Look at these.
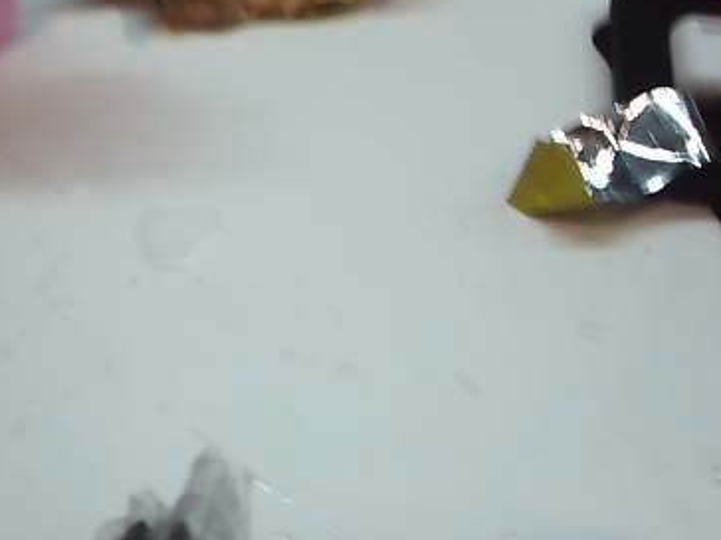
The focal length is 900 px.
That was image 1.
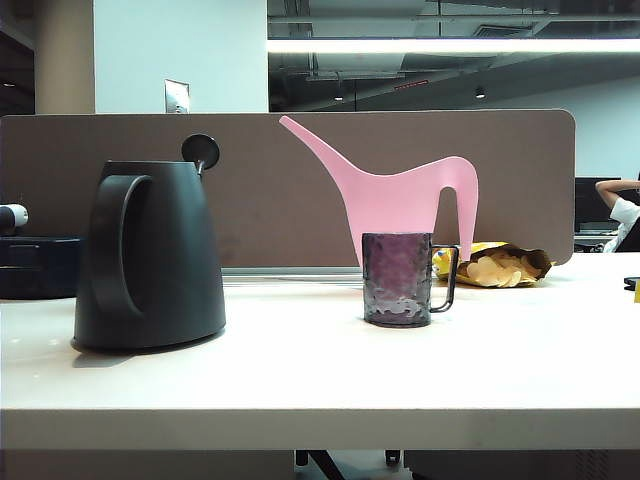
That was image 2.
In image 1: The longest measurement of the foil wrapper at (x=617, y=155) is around nine centimetres.
